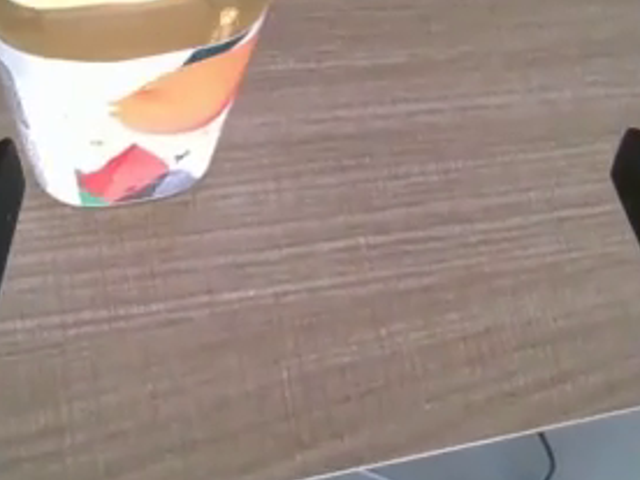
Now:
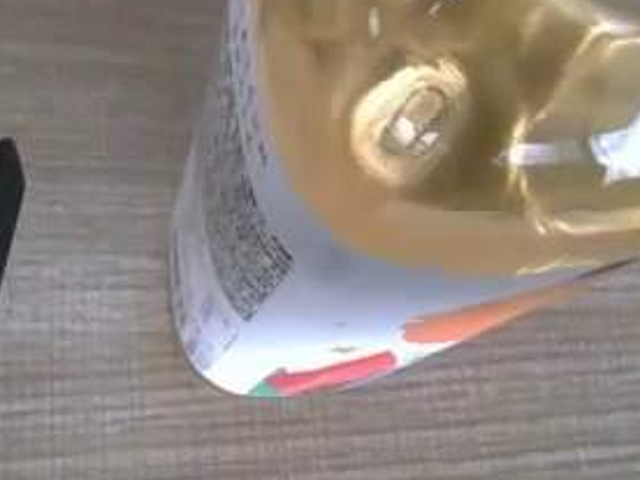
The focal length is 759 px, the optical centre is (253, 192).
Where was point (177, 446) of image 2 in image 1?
[39, 251]
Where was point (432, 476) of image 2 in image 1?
[240, 262]
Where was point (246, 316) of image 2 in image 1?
[27, 124]
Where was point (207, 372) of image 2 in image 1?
[53, 193]
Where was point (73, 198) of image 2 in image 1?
out of view
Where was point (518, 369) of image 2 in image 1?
[311, 181]
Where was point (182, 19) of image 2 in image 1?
out of view
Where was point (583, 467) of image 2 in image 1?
[361, 250]
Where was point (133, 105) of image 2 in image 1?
out of view
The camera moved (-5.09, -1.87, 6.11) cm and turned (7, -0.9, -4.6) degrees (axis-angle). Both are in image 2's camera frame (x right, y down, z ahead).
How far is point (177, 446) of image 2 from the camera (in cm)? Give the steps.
Same point in image 1: (39, 251)
Lens distortion: small
Without the rotation = (39, 251) rotated by (-7, 0.9, 4.6) degrees = (41, 328)
Disparity in x = 41 - 177 = -136 px
Pixels from centre = 41 - 253 = -212 px
Depth = (focal length × move right - pixels from centre × move ahead) / disparity = (759 × (-5.09) - (-212) × 6.11) / (-136) = (-3863.31 - (-1295.32)) / (-136) = -2567.99 / (-136) = 18.9 cm
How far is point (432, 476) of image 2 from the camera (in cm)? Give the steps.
Same point in image 1: (240, 262)
Lens distortion: small
Without the rotation = (240, 262) rotated by (-7, 0.9, 4.6) degrees = (242, 356)
Disparity in x = 242 - 432 = -190 px
Pixels from centre = 242 - 253 = -11 px
Depth = (focal length × move right - pixels from centre × move ahead) / disparity = (759 × (-5.09) - (-11) × 6.11) / (-190) = (-3863.31 - (-67.21)) / (-190) = -3796.1 / (-190) = 20.0 cm
